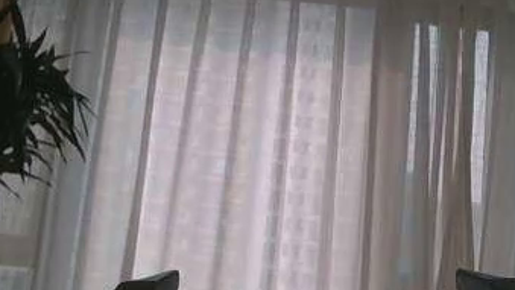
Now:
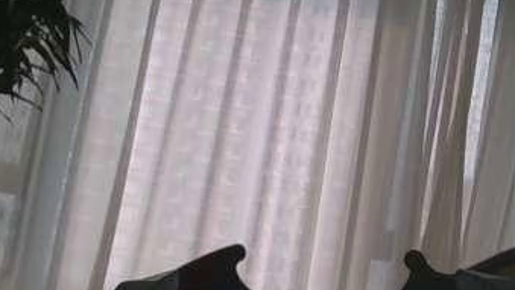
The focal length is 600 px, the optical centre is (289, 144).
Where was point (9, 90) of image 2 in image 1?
[19, 169]
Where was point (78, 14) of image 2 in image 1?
[79, 86]
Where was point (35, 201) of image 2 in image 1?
[47, 272]
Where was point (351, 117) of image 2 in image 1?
[355, 164]
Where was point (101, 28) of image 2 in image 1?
[102, 95]
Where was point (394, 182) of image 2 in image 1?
[403, 225]
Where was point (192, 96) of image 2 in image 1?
[196, 155]
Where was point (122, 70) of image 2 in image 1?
[125, 135]
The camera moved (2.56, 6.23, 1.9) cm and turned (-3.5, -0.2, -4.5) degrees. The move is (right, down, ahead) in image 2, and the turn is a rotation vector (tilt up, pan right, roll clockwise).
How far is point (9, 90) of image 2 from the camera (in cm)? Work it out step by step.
Same point in image 1: (19, 169)
Lens distortion: small
With the camera's turn undone = (19, 169) rotated by (3.5, 0.2, 4.5) degrees = (22, 111)
Shift in y = 111 - 90 = 21 px
Pixels from centre = 111 - 144 = -33 px
Depth = (focal length * move down - pixels from centre * move ahead) / shift = (600 * 6.23 - (-33) * 1.9) / 21 = (3738 - (-62.7)) / 21 = 3800.7 / 21 = 181.0 cm
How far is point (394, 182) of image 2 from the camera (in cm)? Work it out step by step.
Same point in image 1: (403, 225)
Lens distortion: small
With the camera's turn undone = (403, 225) rotated by (3.5, 0.2, 4.5) degrees = (399, 197)
Shift in y = 197 - 182 = 15 px
Pixels from centre = 197 - 144 = 53 px
Depth = (focal length * move down - pixels from centre * move ahead) / shift = (600 * 6.23 - 53 * 1.9) / 15 = (3738 - 100.7) / 15 = 3637.3 / 15 = 242.5 cm
